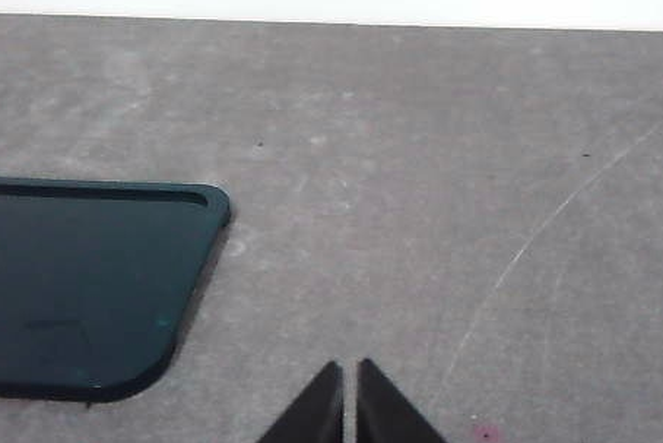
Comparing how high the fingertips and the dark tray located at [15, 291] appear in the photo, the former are lower.
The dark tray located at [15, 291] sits 255 mm from the gripper's fingertips.
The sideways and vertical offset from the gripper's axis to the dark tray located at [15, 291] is 161 mm to the left and 74 mm down.
